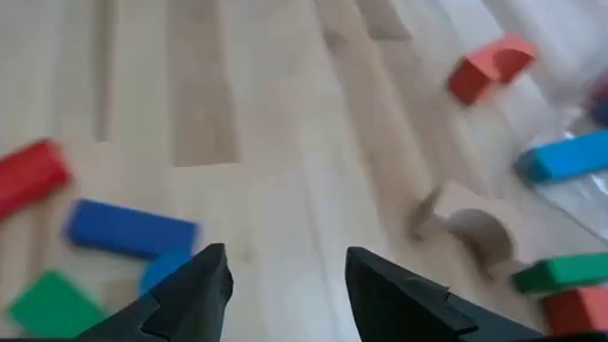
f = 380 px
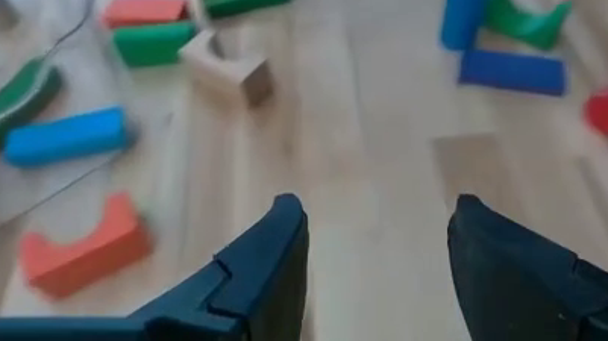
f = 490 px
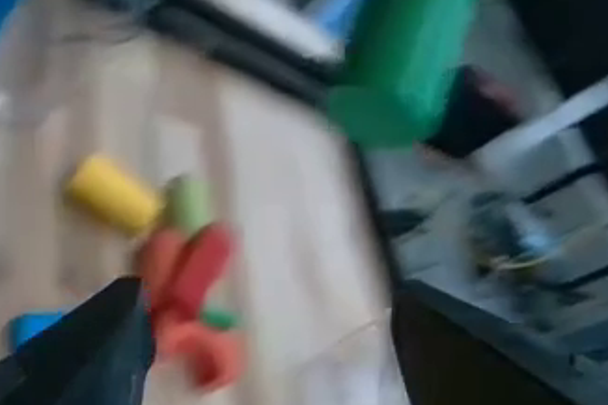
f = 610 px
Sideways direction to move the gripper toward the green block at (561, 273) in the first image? Right
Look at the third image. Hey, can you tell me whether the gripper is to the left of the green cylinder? Yes
